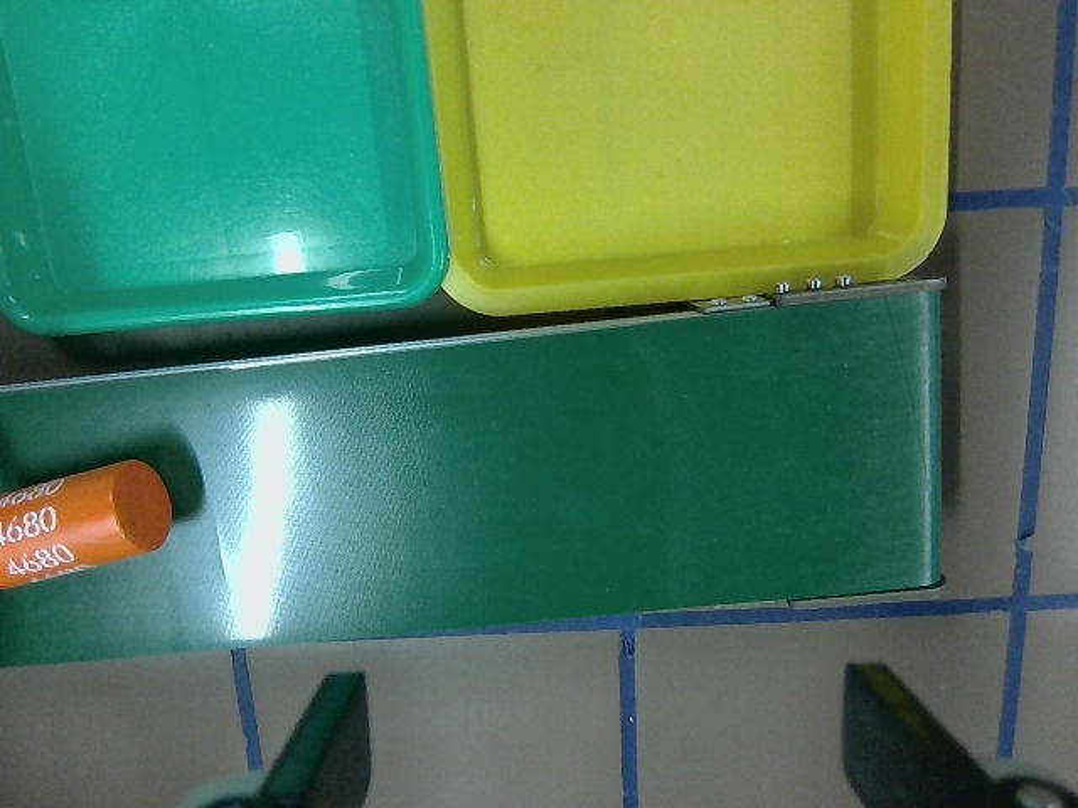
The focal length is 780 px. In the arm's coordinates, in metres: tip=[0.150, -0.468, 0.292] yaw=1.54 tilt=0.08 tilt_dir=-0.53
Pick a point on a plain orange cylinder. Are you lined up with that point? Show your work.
Plain orange cylinder: pixel (106, 514)
Going straight down, the gripper lands at: (586, 444)
Gap right in the image ≈ -0.225 m
Gap up in the image ≈ -0.023 m
Image right, in the arm's axes = (cos(yaw), sin(yaw)) = (cos(1.54), sin(1.54)) = (0.031, 1.000)
Image up, in the arm's axes = (-sin(yaw), cos(yaw)) = (-1.000, 0.031)
Move = gap right × image right + gap up × image up = -0.225 × (0.031, 1.000) + (-0.023) × (-1.000, 0.031) = (0.016, -0.226) m
Goal = tip + move = (0.150, -0.468) + (0.016, -0.226) = (0.166, -0.694) m
Distance to move = √(0.016² + (-0.226)²) = 0.227 m
Lined up (within 0.02 m)? 0.227 ≥ 0.02, so no
